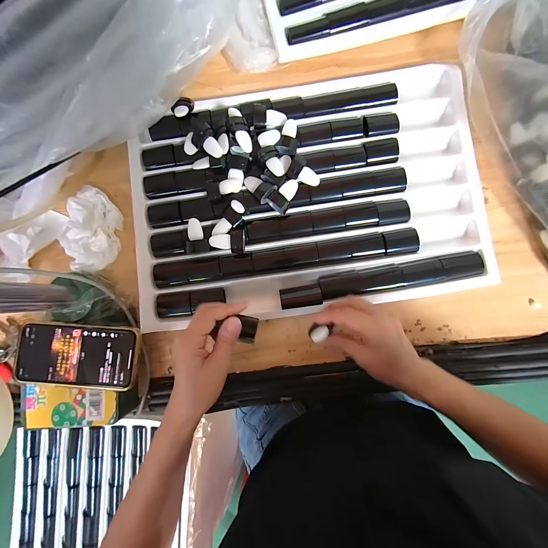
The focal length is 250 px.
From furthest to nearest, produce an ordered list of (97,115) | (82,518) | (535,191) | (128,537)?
1. (82,518)
2. (535,191)
3. (97,115)
4. (128,537)

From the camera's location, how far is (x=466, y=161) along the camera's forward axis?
362 mm

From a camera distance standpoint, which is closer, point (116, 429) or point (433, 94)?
point (433, 94)

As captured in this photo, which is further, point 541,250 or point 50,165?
point 541,250

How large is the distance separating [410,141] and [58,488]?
38.31 inches

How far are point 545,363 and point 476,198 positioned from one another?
249 millimetres

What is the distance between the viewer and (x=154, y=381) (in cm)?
35.7

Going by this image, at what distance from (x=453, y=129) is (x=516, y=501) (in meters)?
0.47

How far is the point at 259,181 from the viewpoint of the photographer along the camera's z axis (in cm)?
35.3

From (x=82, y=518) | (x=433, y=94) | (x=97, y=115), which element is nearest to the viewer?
(x=97, y=115)

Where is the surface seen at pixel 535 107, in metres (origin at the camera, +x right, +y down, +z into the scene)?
(0.380, -0.242, 0.364)

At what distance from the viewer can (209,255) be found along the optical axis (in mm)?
353

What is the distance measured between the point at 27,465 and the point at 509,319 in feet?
3.16

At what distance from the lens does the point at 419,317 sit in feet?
1.20

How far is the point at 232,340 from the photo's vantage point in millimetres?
269

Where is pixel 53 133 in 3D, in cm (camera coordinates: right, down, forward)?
(-25.3, -16.1, 28.7)

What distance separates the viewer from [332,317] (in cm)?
29.0

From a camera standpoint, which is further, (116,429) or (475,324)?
(116,429)

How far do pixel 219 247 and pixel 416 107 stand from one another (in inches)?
15.03

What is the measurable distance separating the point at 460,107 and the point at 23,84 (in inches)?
21.20

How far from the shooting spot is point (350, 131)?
371 mm

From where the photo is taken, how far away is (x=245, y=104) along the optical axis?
380mm

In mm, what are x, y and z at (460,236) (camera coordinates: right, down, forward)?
(277, -56, 373)
